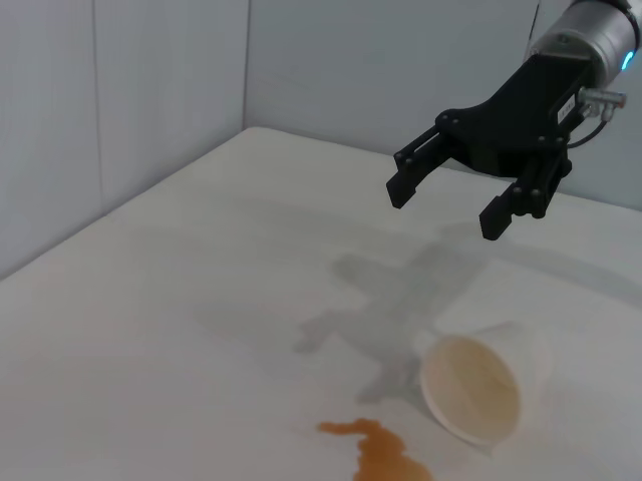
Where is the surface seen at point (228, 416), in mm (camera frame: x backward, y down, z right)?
(-407, 115, -57)

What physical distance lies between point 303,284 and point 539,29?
0.50 metres

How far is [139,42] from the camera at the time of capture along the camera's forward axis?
62.8 centimetres

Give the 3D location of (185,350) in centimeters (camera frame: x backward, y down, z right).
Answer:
(-46.1, 8.1, -9.7)

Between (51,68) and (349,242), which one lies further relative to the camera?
(349,242)

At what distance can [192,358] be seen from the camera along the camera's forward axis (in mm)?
454

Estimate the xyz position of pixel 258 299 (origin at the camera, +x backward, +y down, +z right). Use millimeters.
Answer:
(-535, 49, -49)

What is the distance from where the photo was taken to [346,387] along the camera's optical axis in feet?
1.47

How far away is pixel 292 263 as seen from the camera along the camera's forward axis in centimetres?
59.9

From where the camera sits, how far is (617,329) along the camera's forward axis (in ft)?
1.90

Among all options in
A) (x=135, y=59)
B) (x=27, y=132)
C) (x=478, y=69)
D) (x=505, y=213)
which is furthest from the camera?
(x=478, y=69)

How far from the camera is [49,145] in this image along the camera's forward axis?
530mm

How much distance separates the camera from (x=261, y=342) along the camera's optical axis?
48.1 cm

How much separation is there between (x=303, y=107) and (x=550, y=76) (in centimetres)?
55.4

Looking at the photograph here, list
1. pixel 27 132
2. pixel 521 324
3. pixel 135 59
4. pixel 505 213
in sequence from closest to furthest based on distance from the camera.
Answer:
pixel 505 213
pixel 27 132
pixel 521 324
pixel 135 59

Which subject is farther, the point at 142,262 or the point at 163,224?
the point at 163,224

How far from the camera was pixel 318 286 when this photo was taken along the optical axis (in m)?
0.57

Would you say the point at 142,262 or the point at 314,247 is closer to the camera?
the point at 142,262

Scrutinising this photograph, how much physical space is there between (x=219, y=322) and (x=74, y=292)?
0.400 feet

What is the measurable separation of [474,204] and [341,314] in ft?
1.13

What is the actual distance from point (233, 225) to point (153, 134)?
0.492ft

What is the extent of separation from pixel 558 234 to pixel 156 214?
47.6 centimetres

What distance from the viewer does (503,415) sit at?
421 mm
